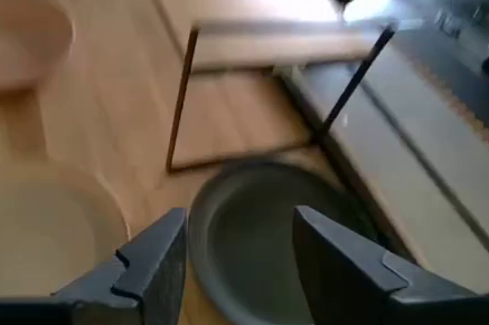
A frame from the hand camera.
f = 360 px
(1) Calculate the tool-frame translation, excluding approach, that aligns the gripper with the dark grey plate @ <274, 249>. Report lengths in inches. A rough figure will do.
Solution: right by 2 and down by 6
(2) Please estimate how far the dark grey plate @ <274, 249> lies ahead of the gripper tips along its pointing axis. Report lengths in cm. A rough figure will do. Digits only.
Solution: 22
